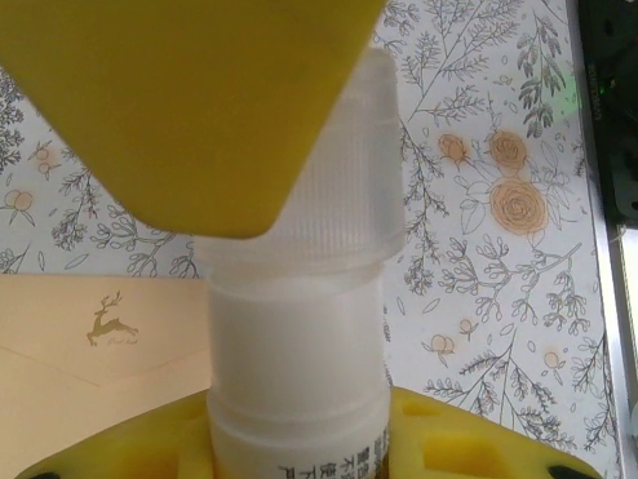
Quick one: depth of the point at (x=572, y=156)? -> about 351 mm
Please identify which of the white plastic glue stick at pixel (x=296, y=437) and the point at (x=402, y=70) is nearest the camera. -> the white plastic glue stick at pixel (x=296, y=437)
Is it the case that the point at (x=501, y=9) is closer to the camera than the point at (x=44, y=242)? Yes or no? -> no
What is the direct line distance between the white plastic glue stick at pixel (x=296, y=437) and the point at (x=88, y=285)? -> about 238 mm
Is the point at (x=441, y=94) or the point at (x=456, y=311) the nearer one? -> the point at (x=456, y=311)
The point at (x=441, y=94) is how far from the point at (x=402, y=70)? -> about 31 mm
